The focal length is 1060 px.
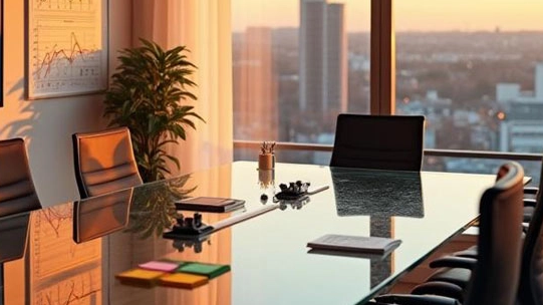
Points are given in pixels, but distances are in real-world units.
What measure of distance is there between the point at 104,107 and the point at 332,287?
4.25m

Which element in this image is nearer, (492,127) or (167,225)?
(167,225)

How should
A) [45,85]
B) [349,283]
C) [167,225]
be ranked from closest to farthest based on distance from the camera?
1. [349,283]
2. [167,225]
3. [45,85]

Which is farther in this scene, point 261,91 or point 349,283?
point 261,91

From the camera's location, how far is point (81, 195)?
16.1 ft

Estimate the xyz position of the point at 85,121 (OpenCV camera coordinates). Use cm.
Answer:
(-119, -20, 678)

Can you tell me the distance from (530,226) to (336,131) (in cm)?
257

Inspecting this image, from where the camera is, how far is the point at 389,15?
6.95 metres

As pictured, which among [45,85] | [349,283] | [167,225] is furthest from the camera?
[45,85]

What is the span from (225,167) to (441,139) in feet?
5.97

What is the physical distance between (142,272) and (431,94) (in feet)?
13.8

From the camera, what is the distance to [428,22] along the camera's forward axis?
6921 mm

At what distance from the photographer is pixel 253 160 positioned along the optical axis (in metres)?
7.42

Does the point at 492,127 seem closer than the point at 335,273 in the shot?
No

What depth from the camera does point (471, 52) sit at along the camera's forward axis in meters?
6.82

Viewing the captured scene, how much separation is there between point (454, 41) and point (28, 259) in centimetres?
420

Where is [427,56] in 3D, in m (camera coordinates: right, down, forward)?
(1.02, -0.63, 6.96)

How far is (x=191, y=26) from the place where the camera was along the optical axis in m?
7.07

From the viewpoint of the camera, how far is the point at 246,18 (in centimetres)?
736

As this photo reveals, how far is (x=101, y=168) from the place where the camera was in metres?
5.04

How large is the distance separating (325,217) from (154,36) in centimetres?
335

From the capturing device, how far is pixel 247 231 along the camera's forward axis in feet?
12.4

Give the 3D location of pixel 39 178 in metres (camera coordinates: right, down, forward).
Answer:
(-1.40, 0.15, 6.36)
